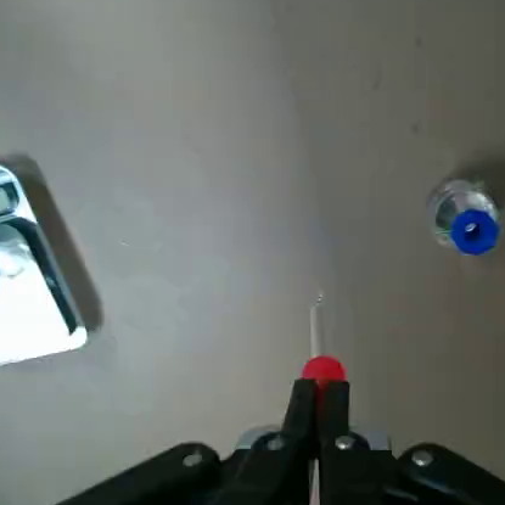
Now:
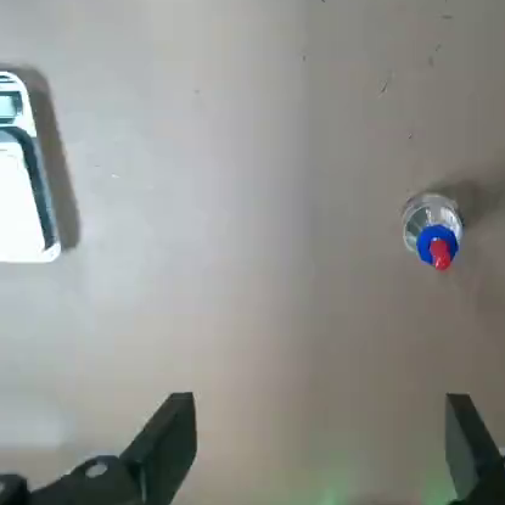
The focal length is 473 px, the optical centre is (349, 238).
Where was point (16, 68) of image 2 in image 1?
[3, 159]
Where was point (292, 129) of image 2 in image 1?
[291, 150]
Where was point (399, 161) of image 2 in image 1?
[410, 155]
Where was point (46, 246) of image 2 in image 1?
[71, 332]
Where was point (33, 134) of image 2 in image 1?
[33, 221]
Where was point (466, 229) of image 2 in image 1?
[501, 208]
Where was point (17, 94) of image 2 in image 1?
[10, 184]
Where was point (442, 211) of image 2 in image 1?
[469, 195]
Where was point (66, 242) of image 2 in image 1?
[90, 324]
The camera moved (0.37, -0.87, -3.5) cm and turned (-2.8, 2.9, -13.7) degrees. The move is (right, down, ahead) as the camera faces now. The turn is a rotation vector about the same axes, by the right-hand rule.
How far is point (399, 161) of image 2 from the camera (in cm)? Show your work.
Same point in image 1: (410, 155)
Lens distortion: small
Corrected for the turn = (410, 155) rotated by (2.8, -2.9, 13.7) degrees = (407, 146)
Parallax in y = 146 - 161 = -15 px
Pixels from centre = 146 - 238 = -92 px
Depth = (focal length × move down - pixels from centre × move ahead) / parallax = (473 × (-0.87) - (-92) × (-3.5)) / (-15) = (-411.51 - 322) / (-15) = -733.51 / (-15) = 48.9 cm
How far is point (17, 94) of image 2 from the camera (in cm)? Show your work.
Same point in image 1: (10, 184)
Lens distortion: small
Corrected for the turn = (10, 184) rotated by (2.8, -2.9, 13.7) degrees = (-5, 72)
Parallax in x = -5 - 17 = -22 px
Pixels from centre = -5 - 349 = -354 px
Depth = (focal length × move right - pixels from centre × move ahead) / parallax = (473 × 0.37 - (-354) × (-3.5)) / (-22) = (175.01 - 1239) / (-22) = -1063.99 / (-22) = 48.4 cm
